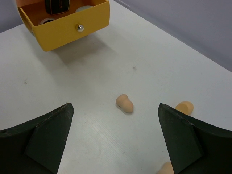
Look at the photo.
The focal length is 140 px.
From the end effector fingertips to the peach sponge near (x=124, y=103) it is 24.5 centimeters.
